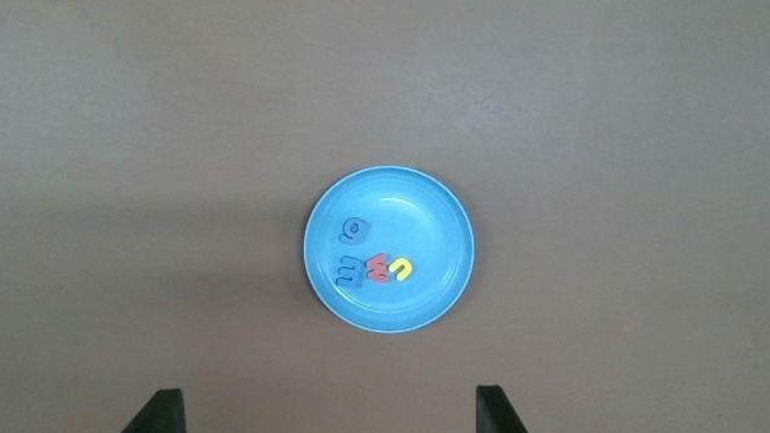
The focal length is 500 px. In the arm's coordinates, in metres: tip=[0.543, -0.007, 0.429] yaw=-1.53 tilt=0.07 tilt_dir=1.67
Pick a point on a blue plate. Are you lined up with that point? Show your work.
Blue plate: pixel (388, 234)
Spot straight below the gripper: (375, 221)
Gap right in the picture ≈ 0.014 m
Gap up in the picture ≈ -0.016 m
Picture right, in the arm's axes = (cos(yaw), sin(yaw)) = (cos(-1.53), sin(-1.53)) = (0.041, -0.999)
Picture up, in the arm's axes = (-sin(yaw), cos(yaw)) = (0.999, 0.041)
Move = gap right × picture right + gap up × picture up = 0.014 × (0.041, -0.999) + (-0.016) × (0.999, 0.041) = (-0.015, -0.015) m
Goal = tip + move = (0.543, -0.007) + (-0.015, -0.015) = (0.528, -0.022) m
Length of the move = √((-0.015)² + (-0.015)²) = 0.021 m
Lined up (within 0.02 m)? 0.021 ≥ 0.02, so no
